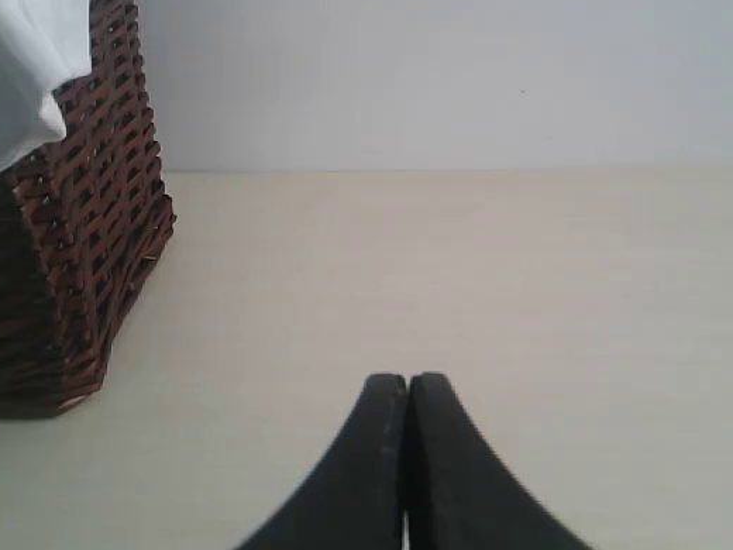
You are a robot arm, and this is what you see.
If I wanted my jaws lined up with the basket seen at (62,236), how far would I slide sideways? Tell me briefly.
Answer: 17.3 cm left, approximately.
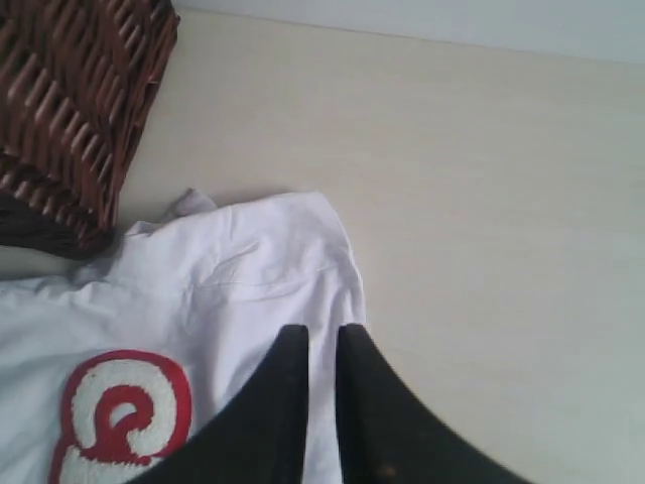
If I wanted my jaws lined up with the T-shirt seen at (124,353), how far would I slide sideways? Tell me briefly.
Answer: 13.3 cm left, approximately.
